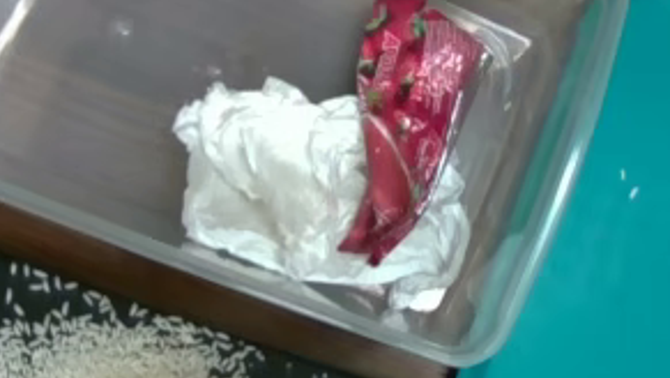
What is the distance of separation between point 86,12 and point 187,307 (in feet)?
0.517

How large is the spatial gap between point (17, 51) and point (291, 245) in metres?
0.176

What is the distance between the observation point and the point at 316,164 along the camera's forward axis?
0.349 metres

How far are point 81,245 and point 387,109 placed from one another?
0.551ft

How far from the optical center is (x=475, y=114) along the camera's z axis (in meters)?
0.394

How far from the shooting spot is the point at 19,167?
39.6cm

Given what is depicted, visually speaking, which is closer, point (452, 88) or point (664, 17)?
point (452, 88)

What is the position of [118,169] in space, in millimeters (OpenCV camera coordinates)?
(-106, -9, 396)

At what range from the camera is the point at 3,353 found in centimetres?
38.5

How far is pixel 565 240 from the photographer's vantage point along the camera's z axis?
0.389 m

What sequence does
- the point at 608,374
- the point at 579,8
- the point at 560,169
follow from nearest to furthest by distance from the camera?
the point at 560,169, the point at 579,8, the point at 608,374

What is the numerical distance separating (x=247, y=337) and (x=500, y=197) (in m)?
0.148

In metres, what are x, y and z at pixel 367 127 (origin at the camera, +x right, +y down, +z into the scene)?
(0.016, -0.028, 0.352)

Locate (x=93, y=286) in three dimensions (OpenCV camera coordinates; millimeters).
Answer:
(-117, 49, 388)

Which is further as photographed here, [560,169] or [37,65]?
[37,65]

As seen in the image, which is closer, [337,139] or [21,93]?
[337,139]

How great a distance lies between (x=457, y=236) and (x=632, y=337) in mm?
116

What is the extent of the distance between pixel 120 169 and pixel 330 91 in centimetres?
11.2

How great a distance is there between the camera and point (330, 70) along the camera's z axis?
39.7 cm

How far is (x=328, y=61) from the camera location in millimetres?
397

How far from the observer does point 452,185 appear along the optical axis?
365 millimetres

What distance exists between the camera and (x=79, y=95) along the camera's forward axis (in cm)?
39.9

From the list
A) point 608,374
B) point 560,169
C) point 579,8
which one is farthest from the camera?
point 608,374
